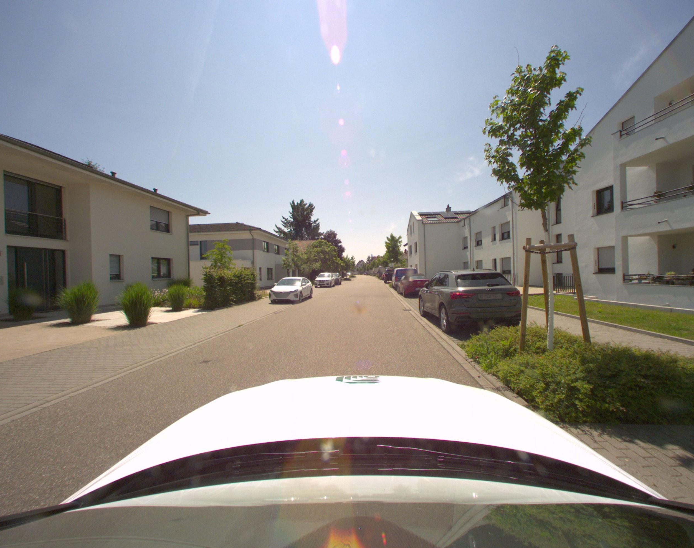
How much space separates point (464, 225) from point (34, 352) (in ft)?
108

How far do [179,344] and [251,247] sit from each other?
2399 cm

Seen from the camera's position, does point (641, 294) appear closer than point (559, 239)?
Yes

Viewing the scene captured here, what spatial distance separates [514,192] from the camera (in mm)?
4239

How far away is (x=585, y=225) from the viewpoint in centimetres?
1371

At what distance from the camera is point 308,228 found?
71.1m

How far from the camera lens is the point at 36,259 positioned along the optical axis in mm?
11047

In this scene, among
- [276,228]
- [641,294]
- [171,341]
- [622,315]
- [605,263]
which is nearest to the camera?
[171,341]

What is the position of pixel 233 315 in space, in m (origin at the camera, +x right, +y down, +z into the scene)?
(-4.63, 1.70, 11.17)

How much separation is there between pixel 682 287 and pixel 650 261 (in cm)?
276

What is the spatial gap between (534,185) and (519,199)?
11.0 inches

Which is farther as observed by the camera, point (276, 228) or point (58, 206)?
point (276, 228)

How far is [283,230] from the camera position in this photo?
70365 mm

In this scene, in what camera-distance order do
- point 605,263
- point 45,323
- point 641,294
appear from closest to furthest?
1. point 45,323
2. point 641,294
3. point 605,263

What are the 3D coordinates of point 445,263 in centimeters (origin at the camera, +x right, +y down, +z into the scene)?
(1201, -125, 3264)

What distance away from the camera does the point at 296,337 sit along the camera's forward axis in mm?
6867

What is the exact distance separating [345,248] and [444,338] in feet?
211

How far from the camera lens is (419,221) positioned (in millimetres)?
32836

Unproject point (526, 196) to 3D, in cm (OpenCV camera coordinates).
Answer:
(278, -118, 410)

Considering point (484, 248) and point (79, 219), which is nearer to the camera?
point (79, 219)

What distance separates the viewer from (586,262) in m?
13.7

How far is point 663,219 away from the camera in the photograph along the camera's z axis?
9.08m

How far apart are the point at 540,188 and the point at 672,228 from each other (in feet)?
31.0
